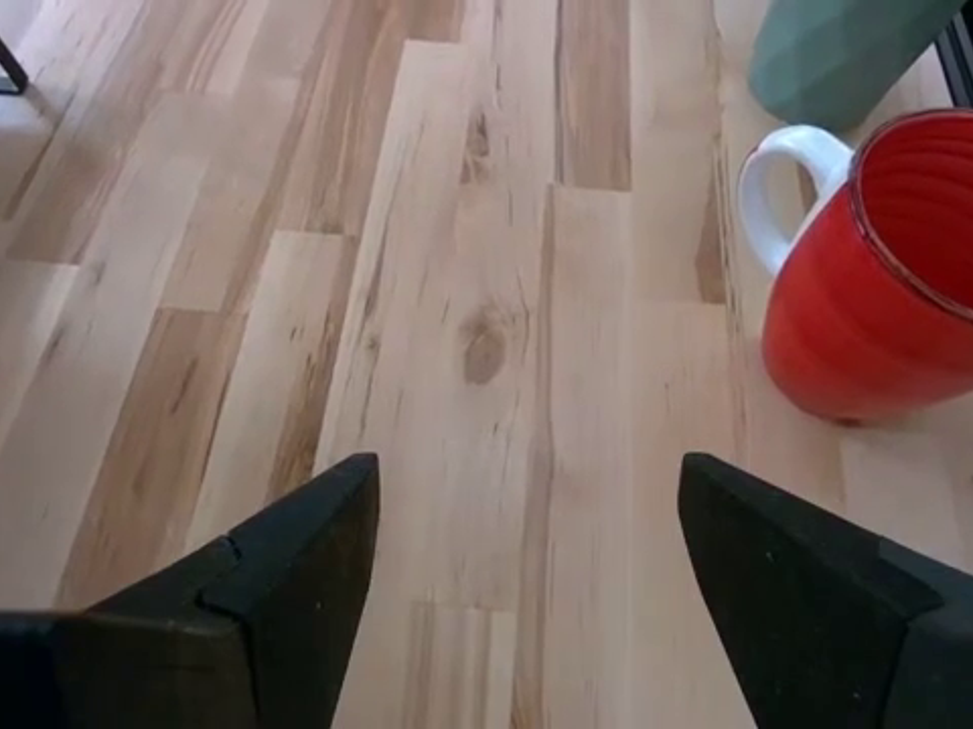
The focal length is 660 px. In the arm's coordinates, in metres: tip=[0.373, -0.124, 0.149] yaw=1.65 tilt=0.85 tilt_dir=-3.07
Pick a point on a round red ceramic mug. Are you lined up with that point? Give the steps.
Round red ceramic mug: at (945, 270)
Spot straight below the gripper: (500, 622)
Error right in the image ≈ 0.176 m
Error up in the image ≈ 0.124 m
Image right, in the arm's axes = (cos(yaw), sin(yaw)) = (cos(1.65), sin(1.65)) = (-0.079, 0.997)
Image up, in the arm's axes = (-sin(yaw), cos(yaw)) = (-0.997, -0.079)
Move = error right × image right + error up × image up = 0.176 × (-0.079, 0.997) + 0.124 × (-0.997, -0.079) = (-0.138, 0.166) m
Target = tip + move = (0.373, -0.124) + (-0.138, 0.166) = (0.235, 0.042) m
Distance to move = √((-0.138)² + 0.166²) = 0.216 m
Lined up (within 0.02 m)? 0.216 ≥ 0.02, so no
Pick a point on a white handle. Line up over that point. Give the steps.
White handle: at (805, 144)
Spot straight below the gripper: (500, 622)
Error right in the image ≈ 0.109 m
Error up in the image ≈ 0.151 m
Image right, in the arm's axes = (cos(yaw), sin(yaw)) = (cos(1.65), sin(1.65)) = (-0.079, 0.997)
Image up, in the arm's axes = (-sin(yaw), cos(yaw)) = (-0.997, -0.079)
Move = error right × image right + error up × image up = 0.109 × (-0.079, 0.997) + 0.151 × (-0.997, -0.079) = (-0.159, 0.097) m
Target = tip + move = (0.373, -0.124) + (-0.159, 0.097) = (0.214, -0.027) m
Distance to move = √((-0.159)² + 0.097²) = 0.186 m
Lined up to begin with (within 0.02 m)? 0.186 ≥ 0.02, so no
